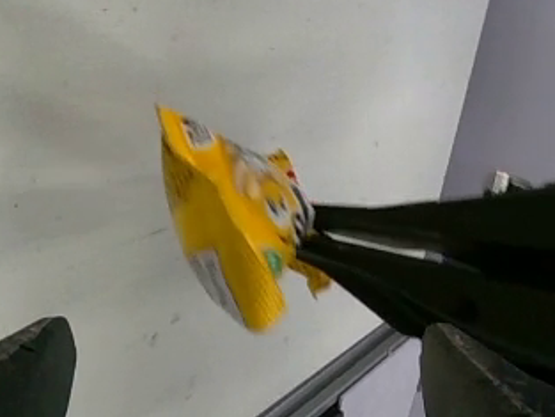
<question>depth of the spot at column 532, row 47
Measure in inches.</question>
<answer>23.2 in</answer>
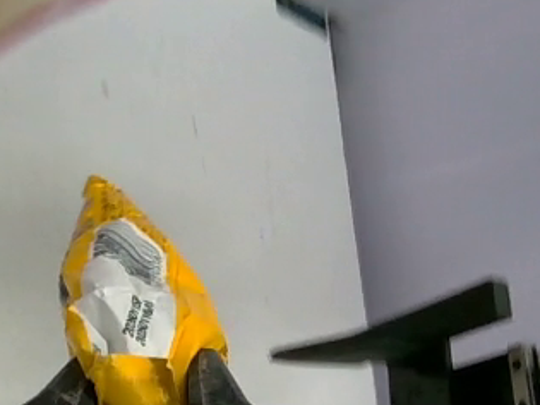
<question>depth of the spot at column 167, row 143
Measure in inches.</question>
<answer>25.3 in</answer>
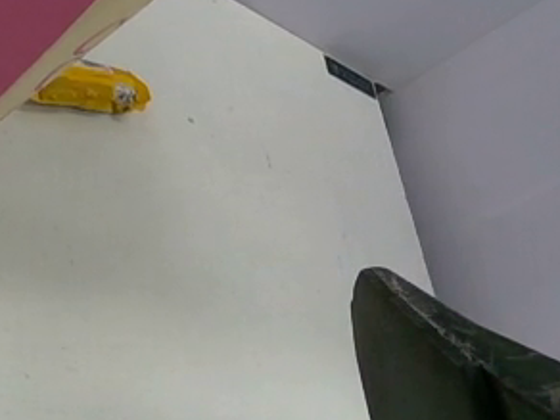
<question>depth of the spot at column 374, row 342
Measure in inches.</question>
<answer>5.4 in</answer>
